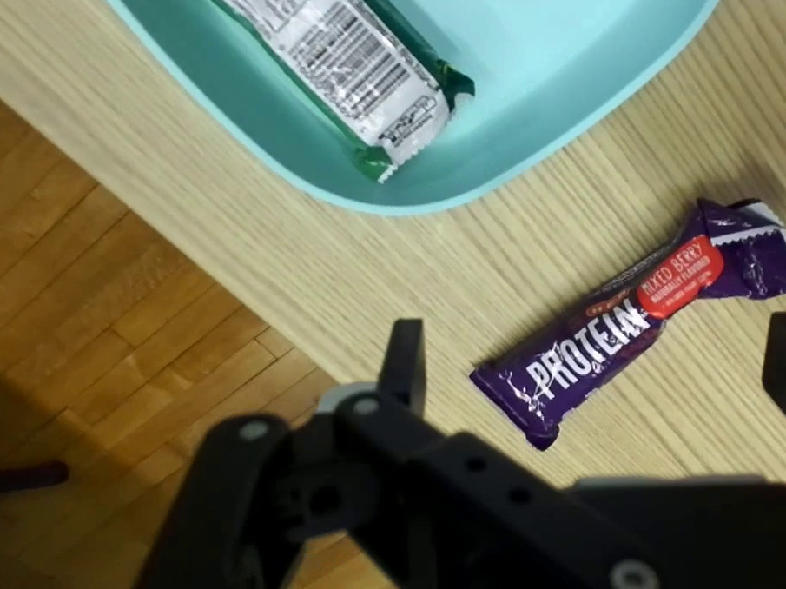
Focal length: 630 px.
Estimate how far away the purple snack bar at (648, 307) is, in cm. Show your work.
True size ~ 14.0 cm
Edge pixels: (495, 403), (781, 225)
Size in the image = sqrt((781 - 495)**2 + (403 - 225)**2) = 337 px
Distance = focal length * true size / size in the image = 630 * 14.0 / 337 = 26.2 cm
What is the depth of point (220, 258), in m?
0.269
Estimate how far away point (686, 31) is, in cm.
20.1
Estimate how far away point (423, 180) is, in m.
0.238
